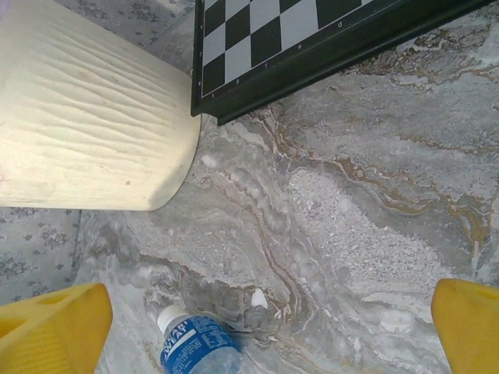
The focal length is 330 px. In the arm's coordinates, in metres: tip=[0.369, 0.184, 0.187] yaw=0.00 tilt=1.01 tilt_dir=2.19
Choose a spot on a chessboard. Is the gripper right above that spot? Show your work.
Chessboard: at (261, 22)
Going straight down, the gripper lands at: (449, 285)
Offset right in the picture ≈ -0.112 m
Offset up in the picture ≈ 0.249 m
Picture right, in the arm's axes = (cos(yaw), sin(yaw)) = (cos(0.00), sin(0.00)) = (1.000, 0.000)
Picture up, in the arm's axes = (-sin(yaw), cos(yaw)) = (0.000, 1.000)
Move = offset right * picture right + offset up * picture up = -0.112 * (1.000, 0.000) + 0.249 * (0.000, 1.000) = (-0.112, 0.249) m
Target = tip + move = (0.369, 0.184) + (-0.112, 0.249) = (0.257, 0.433) m
Distance to move = sqrt((-0.112)^2 + 0.249^2) = 0.273 m
Lined up (within 0.02 m)? 0.273 >= 0.02, so no
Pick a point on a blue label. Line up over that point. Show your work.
Blue label: at (197, 336)
Going straight down, the gripper lands at: (449, 285)
Offset right in the picture ≈ -0.206 m
Offset up in the picture ≈ -0.042 m
Picture right, in the arm's axes = (cos(yaw), sin(yaw)) = (cos(0.00), sin(0.00)) = (1.000, 0.000)
Picture up, in the arm's axes = (-sin(yaw), cos(yaw)) = (0.000, 1.000)
Move = offset right * picture right + offset up * picture up = -0.206 * (1.000, 0.000) + (-0.042) * (0.000, 1.000) = (-0.206, -0.042) m
Target = tip + move = (0.369, 0.184) + (-0.206, -0.042) = (0.163, 0.142) m
Distance to move = sqrt((-0.206)^2 + (-0.042)^2) = 0.210 m
Already lined up (within 0.02 m)? 0.210 >= 0.02, so no
